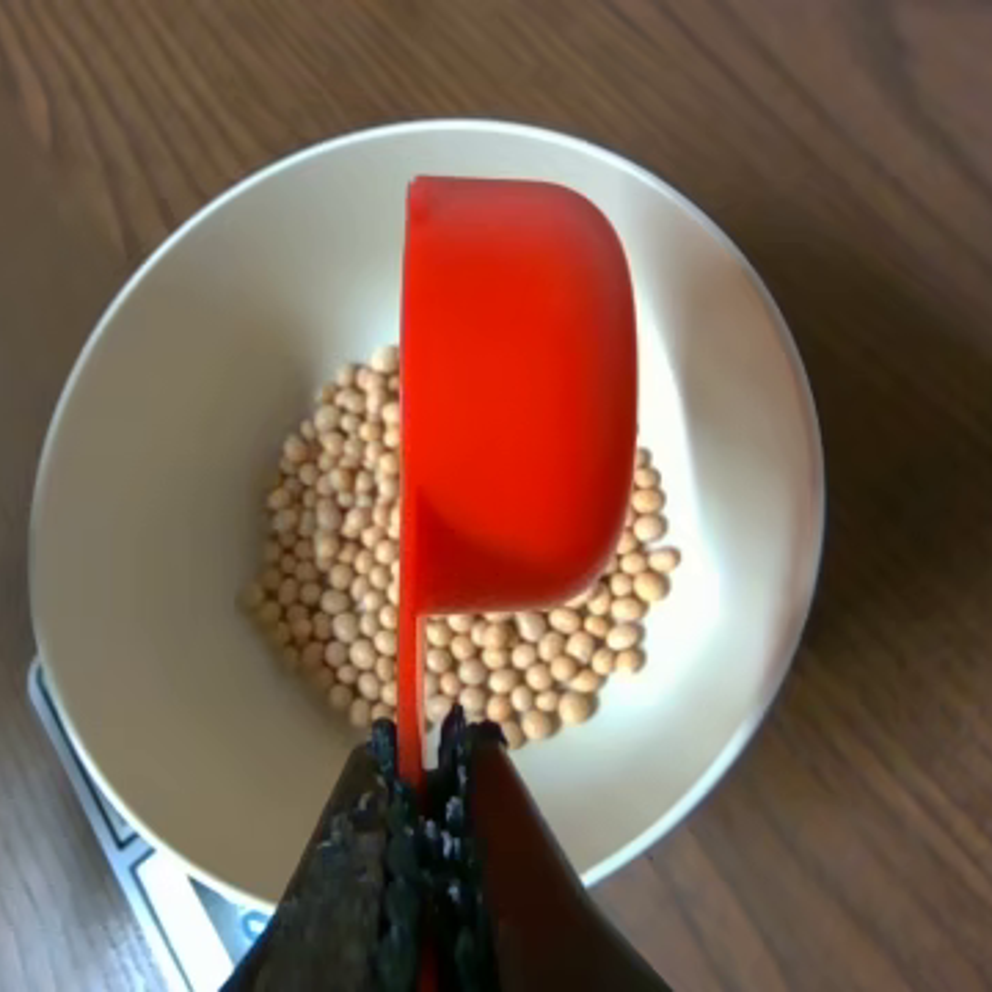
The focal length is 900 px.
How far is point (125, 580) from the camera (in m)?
0.220
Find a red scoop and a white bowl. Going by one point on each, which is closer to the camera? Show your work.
Red scoop: at (516, 332), depth ≈ 10.4 cm
White bowl: at (260, 301), depth ≈ 23.3 cm
Comparison: 10.4 < 23.3
Closer: red scoop
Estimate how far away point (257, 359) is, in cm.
24.2
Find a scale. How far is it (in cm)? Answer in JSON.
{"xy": [199, 927], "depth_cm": 25.8}
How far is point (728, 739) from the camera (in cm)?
14.8
